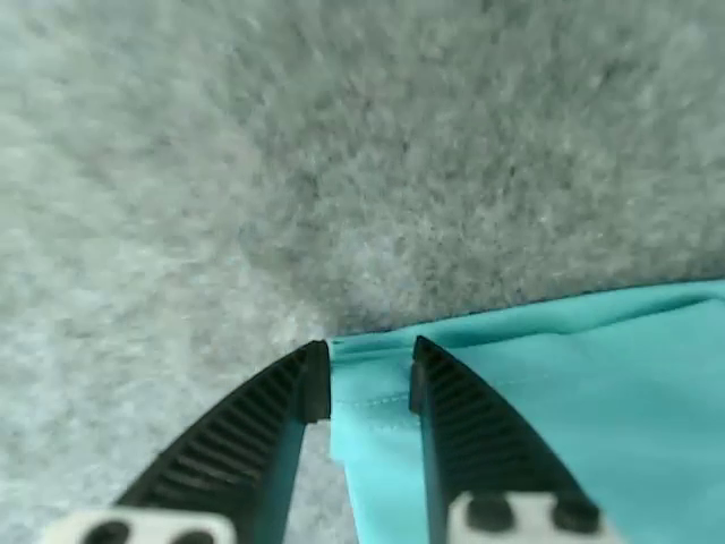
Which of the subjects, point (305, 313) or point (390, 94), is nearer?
point (390, 94)

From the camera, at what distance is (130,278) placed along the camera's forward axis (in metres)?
0.126

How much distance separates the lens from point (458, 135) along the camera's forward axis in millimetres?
115

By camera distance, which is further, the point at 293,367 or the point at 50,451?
the point at 50,451

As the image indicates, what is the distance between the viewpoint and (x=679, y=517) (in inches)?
6.43

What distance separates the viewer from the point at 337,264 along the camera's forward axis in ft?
0.417

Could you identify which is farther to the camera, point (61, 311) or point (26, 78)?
point (61, 311)

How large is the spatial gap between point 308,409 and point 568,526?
0.063m

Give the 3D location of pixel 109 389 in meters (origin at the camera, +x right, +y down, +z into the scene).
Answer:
(-0.068, 0.031, 0.139)

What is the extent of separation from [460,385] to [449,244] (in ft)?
0.114

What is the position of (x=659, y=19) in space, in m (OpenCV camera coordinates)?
(0.063, -0.053, 0.107)

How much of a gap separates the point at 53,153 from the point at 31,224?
19 millimetres

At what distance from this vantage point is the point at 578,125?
0.115 metres

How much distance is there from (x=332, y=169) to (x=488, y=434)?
0.066 m

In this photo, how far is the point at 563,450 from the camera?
144 mm

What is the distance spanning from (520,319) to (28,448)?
0.143 m

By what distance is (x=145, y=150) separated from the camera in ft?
0.375

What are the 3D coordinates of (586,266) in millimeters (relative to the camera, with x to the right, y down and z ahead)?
(57, -2, 129)

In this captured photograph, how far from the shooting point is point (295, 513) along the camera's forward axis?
0.160 meters

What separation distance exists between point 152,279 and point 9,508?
0.096 metres

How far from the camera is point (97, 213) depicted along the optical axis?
0.120 meters
